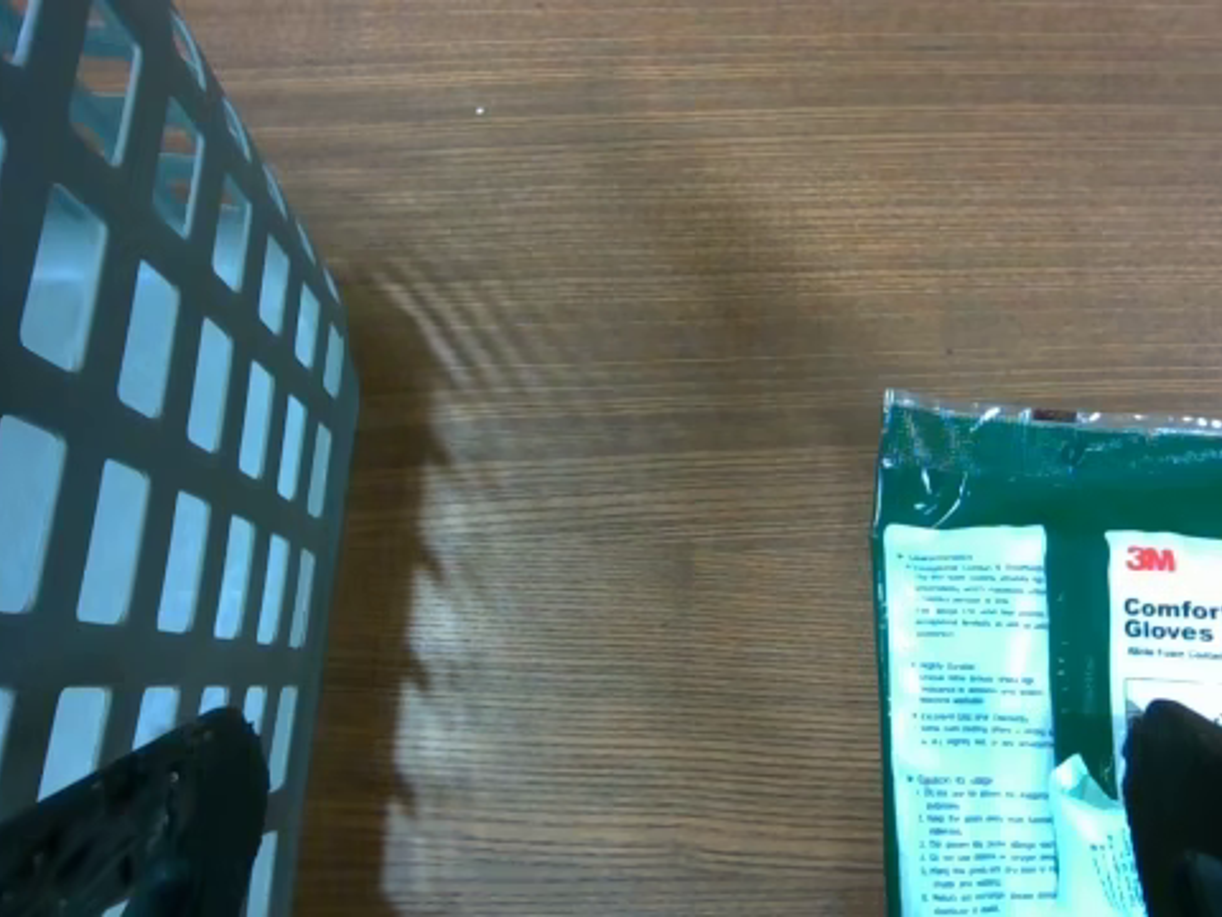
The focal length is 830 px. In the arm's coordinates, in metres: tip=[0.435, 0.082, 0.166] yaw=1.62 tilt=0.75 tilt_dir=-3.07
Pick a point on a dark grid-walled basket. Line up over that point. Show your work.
Dark grid-walled basket: pixel (120, 373)
Spot straight below the gripper: (703, 724)
Gap right in the image ≈ -0.101 m
Gap up in the image ≈ 0.060 m
Image right, in the arm's axes = (cos(yaw), sin(yaw)) = (cos(1.62), sin(1.62)) = (-0.049, 0.999)
Image up, in the arm's axes = (-sin(yaw), cos(yaw)) = (-0.999, -0.049)
Move = gap right · image right + gap up · image up = -0.101 · (-0.049, 0.999) + 0.060 · (-0.999, -0.049) = (-0.055, -0.104) m
New position = tip + move = (0.435, 0.082) + (-0.055, -0.104) = (0.380, -0.022) m
Length of the move = √((-0.055)² + (-0.104)²) = 0.118 m
Lined up before moving (within 0.02 m)? 0.118 ≥ 0.02, so no
